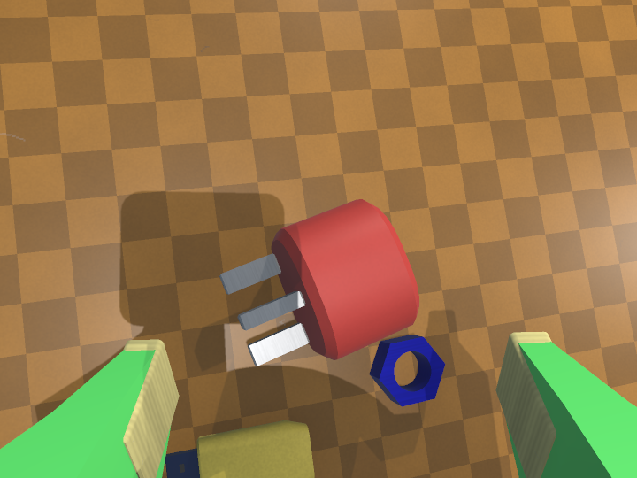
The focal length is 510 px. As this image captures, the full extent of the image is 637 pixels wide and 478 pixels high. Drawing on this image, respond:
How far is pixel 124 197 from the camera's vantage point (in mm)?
155

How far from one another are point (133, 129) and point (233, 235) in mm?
45

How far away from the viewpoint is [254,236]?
162 mm

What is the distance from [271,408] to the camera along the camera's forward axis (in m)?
0.157

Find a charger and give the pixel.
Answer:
(332, 283)

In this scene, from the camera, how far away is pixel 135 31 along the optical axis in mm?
161

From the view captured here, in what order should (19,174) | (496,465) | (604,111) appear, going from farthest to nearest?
(604,111)
(496,465)
(19,174)

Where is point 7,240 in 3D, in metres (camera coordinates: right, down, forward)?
(-0.090, 0.000, 0.147)

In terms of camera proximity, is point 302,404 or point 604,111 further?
point 604,111

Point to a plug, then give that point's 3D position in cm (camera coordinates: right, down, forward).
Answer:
(248, 454), at (-2.0, 6.2, 14.5)

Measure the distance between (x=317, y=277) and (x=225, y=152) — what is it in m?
0.062

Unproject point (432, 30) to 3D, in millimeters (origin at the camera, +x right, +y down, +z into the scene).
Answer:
(41, -75, 184)

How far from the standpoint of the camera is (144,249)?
155 millimetres

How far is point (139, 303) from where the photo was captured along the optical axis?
0.153 meters

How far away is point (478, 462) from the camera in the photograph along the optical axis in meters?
0.169

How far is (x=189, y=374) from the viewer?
15.3cm

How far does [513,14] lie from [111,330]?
0.589 feet

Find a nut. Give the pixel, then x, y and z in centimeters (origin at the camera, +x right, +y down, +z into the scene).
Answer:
(423,377), at (3.3, 4.4, 16.2)

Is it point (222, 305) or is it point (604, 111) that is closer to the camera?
point (222, 305)

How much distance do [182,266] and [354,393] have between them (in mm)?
67
